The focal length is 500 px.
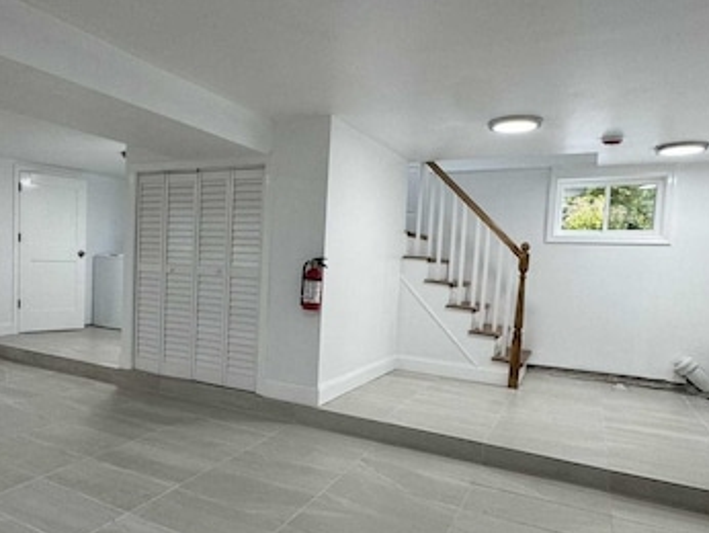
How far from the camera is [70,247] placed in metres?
6.30

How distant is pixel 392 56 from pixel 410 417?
7.95 feet

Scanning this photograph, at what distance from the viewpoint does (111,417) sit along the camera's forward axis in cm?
352

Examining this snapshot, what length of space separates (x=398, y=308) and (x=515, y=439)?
220 cm

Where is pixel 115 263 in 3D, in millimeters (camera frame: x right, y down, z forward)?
(-3517, -34, 6813)

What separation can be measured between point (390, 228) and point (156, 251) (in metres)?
2.28

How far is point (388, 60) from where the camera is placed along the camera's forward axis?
2792 mm

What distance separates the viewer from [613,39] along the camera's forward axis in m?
2.59

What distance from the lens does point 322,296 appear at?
12.6ft

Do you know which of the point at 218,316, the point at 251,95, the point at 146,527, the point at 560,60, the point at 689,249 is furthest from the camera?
the point at 689,249

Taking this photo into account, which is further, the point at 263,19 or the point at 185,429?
the point at 185,429

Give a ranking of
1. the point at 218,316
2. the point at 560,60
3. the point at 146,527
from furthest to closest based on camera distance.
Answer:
the point at 218,316 → the point at 560,60 → the point at 146,527

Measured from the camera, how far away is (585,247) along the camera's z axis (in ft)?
19.0

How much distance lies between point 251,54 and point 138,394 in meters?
3.08

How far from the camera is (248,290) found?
4.12 m

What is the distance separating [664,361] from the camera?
18.1ft

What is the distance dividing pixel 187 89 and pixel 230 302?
1.78 meters

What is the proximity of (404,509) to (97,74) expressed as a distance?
274cm

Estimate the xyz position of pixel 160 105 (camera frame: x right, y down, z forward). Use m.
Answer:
(-1.18, -0.95, 2.89)

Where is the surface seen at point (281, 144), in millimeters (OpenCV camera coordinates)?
(-623, -953, 3985)

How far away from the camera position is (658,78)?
10.2ft

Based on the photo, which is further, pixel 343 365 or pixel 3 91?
pixel 343 365
